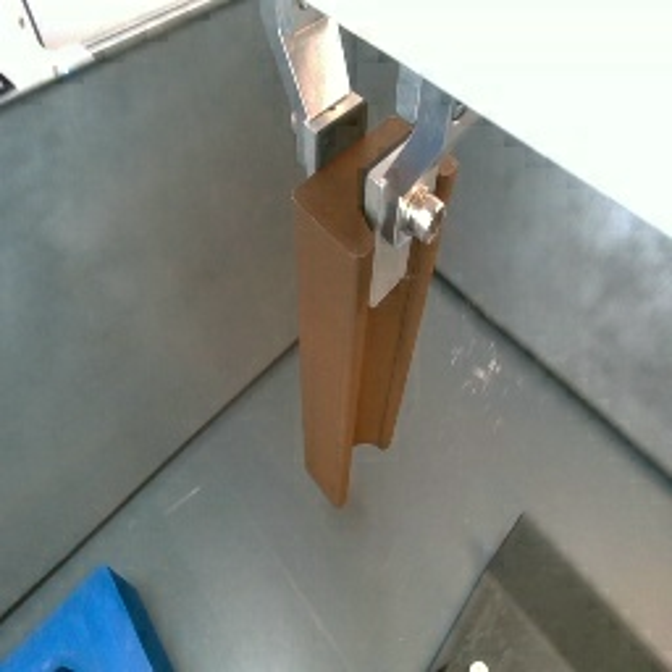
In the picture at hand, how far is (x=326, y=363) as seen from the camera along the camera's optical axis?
168mm

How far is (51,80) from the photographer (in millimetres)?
273

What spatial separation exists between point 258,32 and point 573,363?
34.0cm

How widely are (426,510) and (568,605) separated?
9.8cm

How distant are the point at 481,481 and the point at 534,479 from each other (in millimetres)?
42

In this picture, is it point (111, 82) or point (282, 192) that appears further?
point (282, 192)

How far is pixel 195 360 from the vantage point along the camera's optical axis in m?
0.328

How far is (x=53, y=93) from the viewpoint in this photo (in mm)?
273

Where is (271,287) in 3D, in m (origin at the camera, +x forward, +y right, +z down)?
(0.359, -0.049, -0.034)

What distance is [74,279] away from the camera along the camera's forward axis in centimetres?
28.2

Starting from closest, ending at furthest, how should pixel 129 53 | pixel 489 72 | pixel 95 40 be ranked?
pixel 489 72
pixel 129 53
pixel 95 40

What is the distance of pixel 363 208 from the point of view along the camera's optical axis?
0.126 m

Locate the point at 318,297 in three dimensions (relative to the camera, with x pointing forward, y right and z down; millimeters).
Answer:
(146, -3, -11)

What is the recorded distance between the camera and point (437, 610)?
279mm

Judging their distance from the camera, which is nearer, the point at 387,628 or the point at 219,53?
the point at 387,628

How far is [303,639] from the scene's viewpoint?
27.1 centimetres

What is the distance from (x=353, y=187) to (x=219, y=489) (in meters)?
0.240

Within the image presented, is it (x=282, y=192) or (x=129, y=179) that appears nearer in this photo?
(x=129, y=179)

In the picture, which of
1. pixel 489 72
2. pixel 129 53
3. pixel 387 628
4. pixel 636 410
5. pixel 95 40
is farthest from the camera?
pixel 95 40

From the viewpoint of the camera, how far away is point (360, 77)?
0.399 metres

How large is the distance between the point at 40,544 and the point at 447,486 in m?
0.293

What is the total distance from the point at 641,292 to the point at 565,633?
0.208m

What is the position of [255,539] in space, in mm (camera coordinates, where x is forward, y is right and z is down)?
(300, -53, 110)
